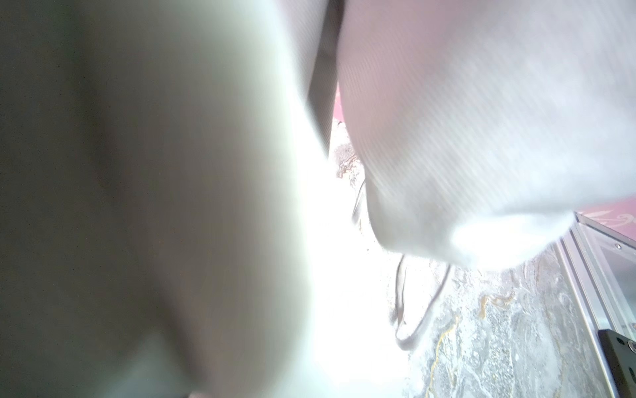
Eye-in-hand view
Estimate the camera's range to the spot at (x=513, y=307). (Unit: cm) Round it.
27 centimetres
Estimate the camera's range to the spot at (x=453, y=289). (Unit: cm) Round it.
26 centimetres
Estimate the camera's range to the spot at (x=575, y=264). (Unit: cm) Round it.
34 centimetres
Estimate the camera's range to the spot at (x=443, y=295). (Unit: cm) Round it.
26 centimetres
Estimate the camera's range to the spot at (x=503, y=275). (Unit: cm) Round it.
29 centimetres
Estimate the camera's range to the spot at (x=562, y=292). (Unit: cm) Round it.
31 centimetres
